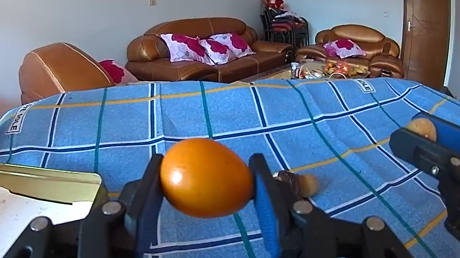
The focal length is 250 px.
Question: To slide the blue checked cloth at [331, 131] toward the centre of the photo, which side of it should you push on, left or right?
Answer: right

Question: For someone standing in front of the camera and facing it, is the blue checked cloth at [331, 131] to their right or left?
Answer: left

